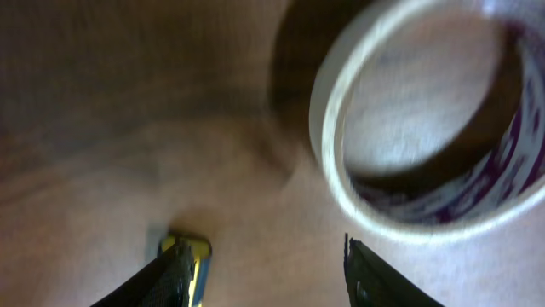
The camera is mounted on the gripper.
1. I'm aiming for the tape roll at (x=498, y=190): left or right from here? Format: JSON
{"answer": "right"}
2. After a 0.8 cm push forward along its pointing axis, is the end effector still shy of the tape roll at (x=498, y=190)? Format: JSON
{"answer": true}
